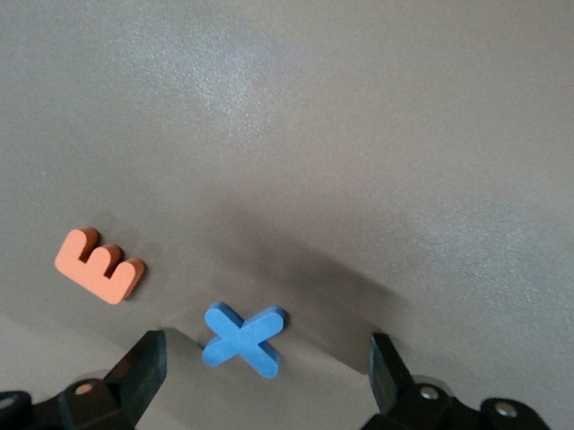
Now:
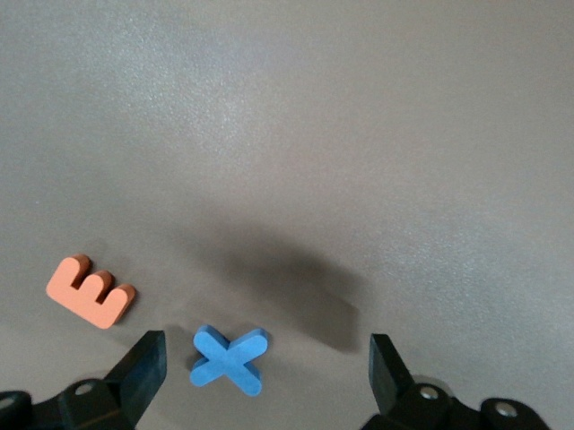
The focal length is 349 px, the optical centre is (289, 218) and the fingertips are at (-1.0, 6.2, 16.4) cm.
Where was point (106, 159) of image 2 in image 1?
[115, 136]
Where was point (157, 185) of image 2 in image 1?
[167, 161]
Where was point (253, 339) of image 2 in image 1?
[268, 317]
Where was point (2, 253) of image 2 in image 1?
[11, 226]
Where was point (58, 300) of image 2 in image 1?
[67, 274]
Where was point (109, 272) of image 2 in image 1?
[118, 246]
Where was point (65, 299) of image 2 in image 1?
[73, 273]
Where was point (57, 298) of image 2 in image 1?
[66, 272]
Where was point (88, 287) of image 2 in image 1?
[96, 260]
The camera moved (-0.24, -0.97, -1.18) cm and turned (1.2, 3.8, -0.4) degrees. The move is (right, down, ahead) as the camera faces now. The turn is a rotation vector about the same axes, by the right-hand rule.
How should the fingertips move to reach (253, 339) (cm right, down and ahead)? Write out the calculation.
In image 1: (268, 317)
Lens distortion: small
With the camera's turn undone = (268, 317) rotated by (-1.2, -3.8, 0.4) degrees = (244, 325)
Shift in y = 325 - 339 = -14 px
Pixels from centre = 325 - 218 = 107 px
Depth = (focal length × move down - pixels from centre × move ahead) / shift = (349 × (-0.97) - 107 × (-1.18)) / (-14) = (-338.53 - (-126.26)) / (-14) = -212.27 / (-14) = 15.2 cm
Right of the camera = (x - centre x) × depth / focal length = (253 - 289) × 15.2 / 349 = -1.6 cm
Down from the camera = (y - centre y) × depth / focal length = (339 - 218) × 15.2 / 349 = 5.3 cm
From the fingertips = (right, down, depth) - fingertips = (-1.6, 5.3, 15.2) - (-1.0, 6.2, 16.4) = (-0.6, -0.9, -1.2) cm
Would closing now pinch that exact spot? maybe
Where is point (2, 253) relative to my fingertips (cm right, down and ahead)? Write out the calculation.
In image 1: (11, 226)
Lens distortion: small
With the camera's turn undone = (11, 226) rotated by (-1.2, -3.8, 0.4) degrees = (-29, 232)
Shift in x = -29 - 2 = -31 px
Pixels from centre = -29 - 289 = -318 px
Depth = (focal length × move right - pixels from centre × move ahead) / shift = (349 × (-0.24) - (-318) × (-1.18)) / (-31) = (-83.76 - 375.24) / (-31) = -459 / (-31) = 14.8 cm
Right of the camera = (x - centre x) × depth / focal length = (2 - 289) × 14.8 / 349 = -12.2 cm
Down from the camera = (y - centre y) × depth / focal length = (253 - 218) × 14.8 / 349 = 1.5 cm
From the fingertips = (right, down, depth) - fingertips = (-12.2, 1.5, 14.8) - (-1.0, 6.2, 16.4) = (-11.2, -4.7, -1.6) cm
Would closing now pinch that exact spot? no
